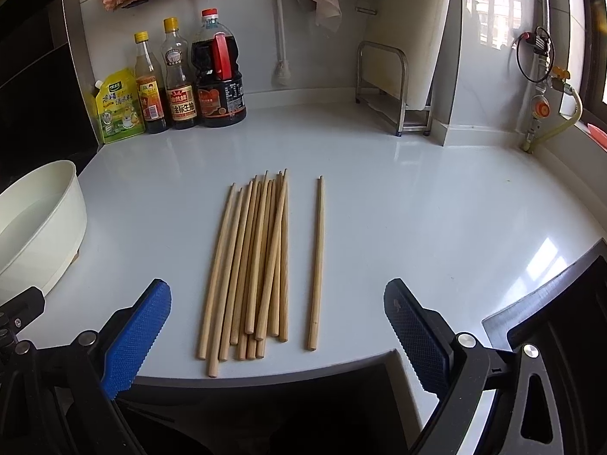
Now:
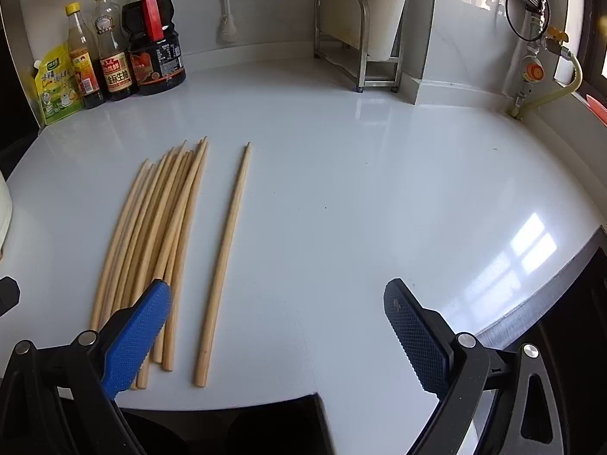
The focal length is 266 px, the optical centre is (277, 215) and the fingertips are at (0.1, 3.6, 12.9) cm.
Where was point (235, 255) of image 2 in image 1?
[321, 269]
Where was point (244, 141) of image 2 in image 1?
[315, 175]
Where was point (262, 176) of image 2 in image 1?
[336, 203]
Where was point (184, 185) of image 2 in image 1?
[277, 207]
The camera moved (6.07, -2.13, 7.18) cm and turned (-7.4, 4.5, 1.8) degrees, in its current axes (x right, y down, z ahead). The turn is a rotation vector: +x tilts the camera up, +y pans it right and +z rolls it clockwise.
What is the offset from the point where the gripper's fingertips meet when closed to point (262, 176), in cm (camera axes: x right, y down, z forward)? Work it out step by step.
Match in image 1: (336, 203)
Lens distortion: small
Corrected for the turn = (336, 203) rotated by (7.4, -4.5, -1.8) degrees = (314, 167)
Parallax in x = 314 - 262 = 52 px
Pixels from centre = 314 - 277 = 37 px
Depth = (focal length · move right - pixels from centre · move ahead) / parallax = (266 · 6.07 - 37 · 7.18) / 52 = (1614.62 - 265.66) / 52 = 1348.96 / 52 = 25.9 cm
Right of the camera = (x - centre x) · depth / focal length = (262 - 277) · 25.9 / 266 = -1.5 cm
Down from the camera = (y - centre y) · depth / focal length = (176 - 215) · 25.9 / 266 = -3.8 cm
From the fingertips = (right, down, depth) - fingertips = (-1.5, -3.8, 25.9) - (0.1, 3.6, 12.9) = (-1.6, -7.4, 13.0) cm
Between the fingers? no
